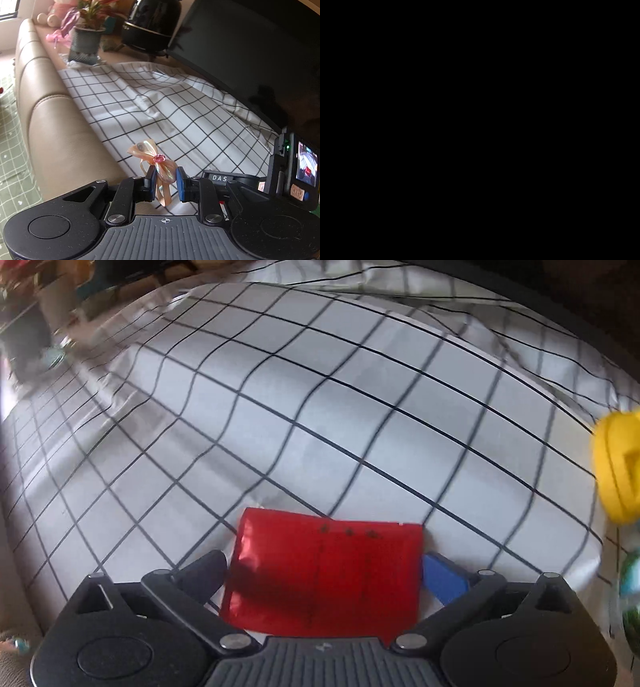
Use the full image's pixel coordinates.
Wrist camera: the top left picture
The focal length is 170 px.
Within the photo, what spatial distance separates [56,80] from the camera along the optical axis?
27.3 centimetres

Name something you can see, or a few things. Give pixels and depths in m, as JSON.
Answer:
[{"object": "potted pink-leaved plant", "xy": [87, 42], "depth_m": 0.400}, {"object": "round black glossy appliance", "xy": [151, 22], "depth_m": 0.510}, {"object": "large dark screen", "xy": [264, 56], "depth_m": 0.377}]

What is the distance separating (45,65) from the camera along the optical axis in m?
0.286

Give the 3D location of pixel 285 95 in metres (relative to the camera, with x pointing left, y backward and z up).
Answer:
(-0.361, -0.367, 0.101)

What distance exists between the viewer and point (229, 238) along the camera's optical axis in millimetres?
47

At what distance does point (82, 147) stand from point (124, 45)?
577 millimetres

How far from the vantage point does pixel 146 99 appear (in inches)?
15.41

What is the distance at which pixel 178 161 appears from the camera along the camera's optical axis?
300 mm

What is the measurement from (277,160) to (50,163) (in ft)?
0.820

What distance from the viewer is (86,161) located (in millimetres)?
175

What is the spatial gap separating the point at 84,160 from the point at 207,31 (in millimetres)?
509

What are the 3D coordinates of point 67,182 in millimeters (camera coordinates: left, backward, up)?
(100, -152, -56)

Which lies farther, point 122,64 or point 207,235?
point 122,64

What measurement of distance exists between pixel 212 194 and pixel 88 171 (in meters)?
0.138

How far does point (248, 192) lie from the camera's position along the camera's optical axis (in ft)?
0.260

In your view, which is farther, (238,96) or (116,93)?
(238,96)

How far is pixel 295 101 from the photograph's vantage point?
0.351 metres

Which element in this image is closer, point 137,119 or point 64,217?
point 64,217
